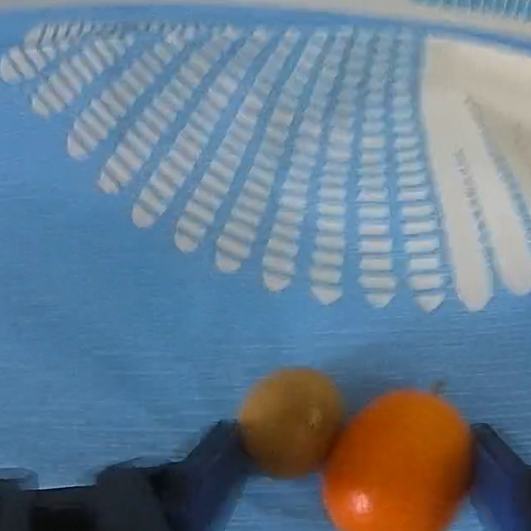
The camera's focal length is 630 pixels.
Question: For the orange @ (397,473) to end up horizontally centred in the image, which way sideways does it need to move?
Answer: left

Question: Toward which side of the frame must the small tan fruit @ (293,408) be moved to get to the orange @ (397,473)? Say left or right.
Answer: right

Question: Is the small tan fruit @ (293,408) narrow enough to fit between gripper fingers that open to 13 millimetres? Write 1 for yes and 0 for no.
Answer: 0

